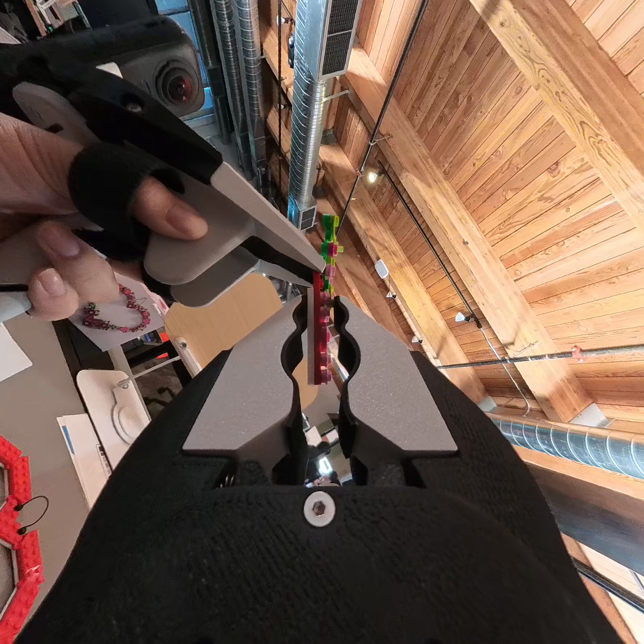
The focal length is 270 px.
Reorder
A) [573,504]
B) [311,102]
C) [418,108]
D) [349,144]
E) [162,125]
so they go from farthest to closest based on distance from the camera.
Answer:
1. [349,144]
2. [311,102]
3. [418,108]
4. [573,504]
5. [162,125]

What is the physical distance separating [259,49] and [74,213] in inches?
237.43

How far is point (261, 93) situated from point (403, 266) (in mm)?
4238

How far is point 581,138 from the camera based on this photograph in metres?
1.469

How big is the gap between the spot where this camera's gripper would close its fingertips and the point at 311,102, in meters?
3.583

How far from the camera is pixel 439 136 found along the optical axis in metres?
2.610

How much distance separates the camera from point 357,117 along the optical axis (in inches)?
139.76

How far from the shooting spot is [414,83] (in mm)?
2602

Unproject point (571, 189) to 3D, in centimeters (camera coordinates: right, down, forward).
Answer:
(175.3, -93.1, 189.7)

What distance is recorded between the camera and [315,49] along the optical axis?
2.315 m

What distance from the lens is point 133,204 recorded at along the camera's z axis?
0.108 metres

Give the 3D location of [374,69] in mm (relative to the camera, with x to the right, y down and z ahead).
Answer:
(568, -2730, 2926)

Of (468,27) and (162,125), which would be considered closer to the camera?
(162,125)

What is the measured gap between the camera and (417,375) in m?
0.085

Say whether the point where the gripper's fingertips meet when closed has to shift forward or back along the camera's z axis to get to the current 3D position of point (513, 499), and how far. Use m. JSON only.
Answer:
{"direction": "back", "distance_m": 0.098}

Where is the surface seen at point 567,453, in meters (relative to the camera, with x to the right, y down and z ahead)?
(1.731, 0.931, 1.906)

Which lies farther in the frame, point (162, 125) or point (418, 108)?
point (418, 108)

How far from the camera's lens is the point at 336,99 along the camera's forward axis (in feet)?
12.216

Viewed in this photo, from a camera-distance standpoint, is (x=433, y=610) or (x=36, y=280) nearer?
(x=433, y=610)

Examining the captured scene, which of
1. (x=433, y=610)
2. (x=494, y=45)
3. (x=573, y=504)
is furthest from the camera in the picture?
(x=573, y=504)

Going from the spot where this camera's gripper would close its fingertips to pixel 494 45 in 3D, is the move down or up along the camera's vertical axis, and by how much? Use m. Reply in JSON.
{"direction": "up", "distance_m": 1.951}

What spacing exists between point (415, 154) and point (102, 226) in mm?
3293

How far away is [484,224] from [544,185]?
587 mm

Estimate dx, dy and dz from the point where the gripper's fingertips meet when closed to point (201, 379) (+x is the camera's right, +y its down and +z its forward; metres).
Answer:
(-0.037, 0.031, -0.070)

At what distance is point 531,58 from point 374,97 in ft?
5.655

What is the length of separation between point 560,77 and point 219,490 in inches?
91.00

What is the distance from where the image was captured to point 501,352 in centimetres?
313.3
